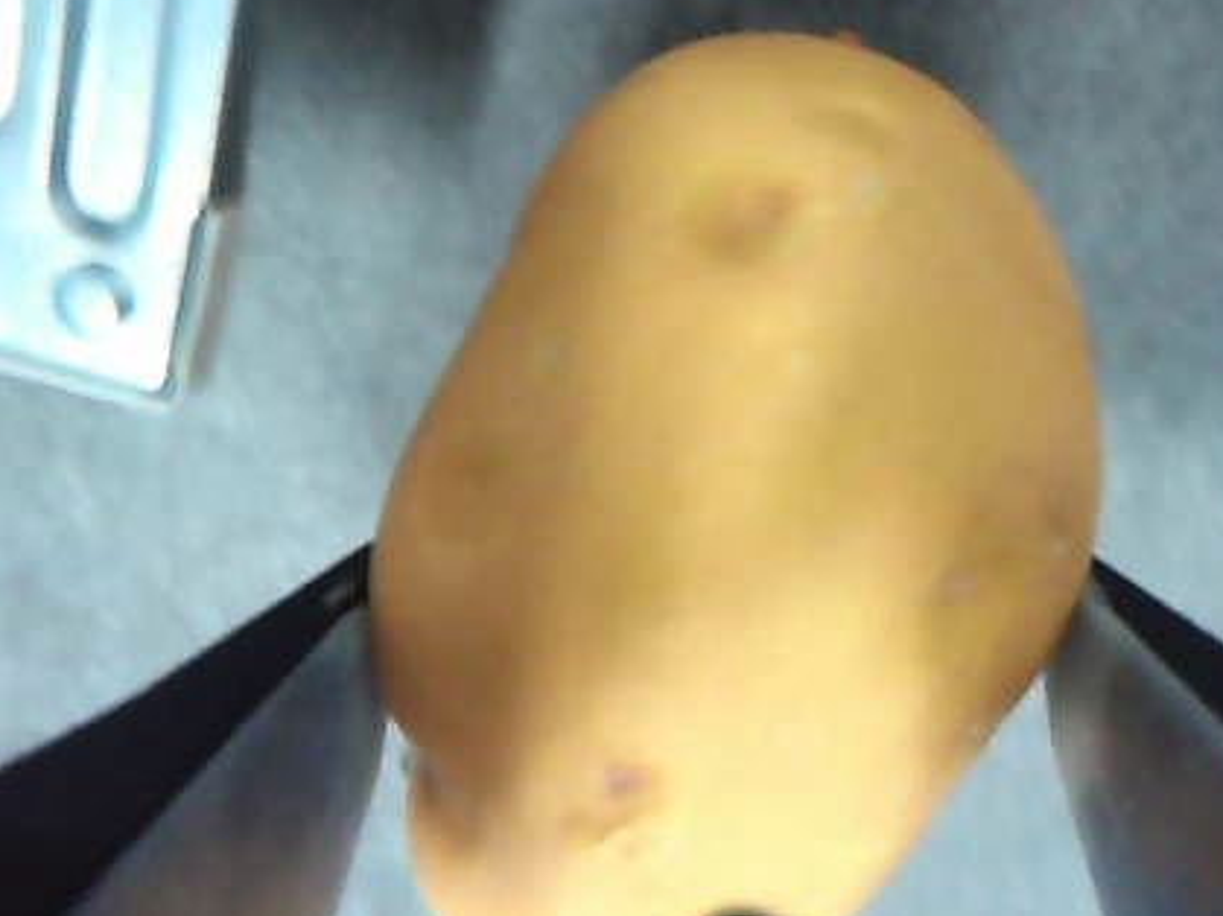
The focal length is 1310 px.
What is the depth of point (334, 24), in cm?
15.5
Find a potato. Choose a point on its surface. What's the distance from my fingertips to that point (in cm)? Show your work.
Where the fingertips would meet: at (720, 576), depth ≈ 13.4 cm
Potato: at (734, 552), depth ≈ 9.3 cm
Forward = object depth - fingertip depth = 9.3 - 13.4 = -4.1 cm
Right of the fingertips ≈ 0.1 cm
Down from the fingertips ≈ -1.0 cm
Straight-line distance = sqrt(forward^2 + right^2 + down^2) = sqrt((-4.1)^2 + 0.1^2 + (-1.0)^2) = 4.2 cm
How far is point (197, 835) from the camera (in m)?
0.09
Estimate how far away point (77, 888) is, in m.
0.07
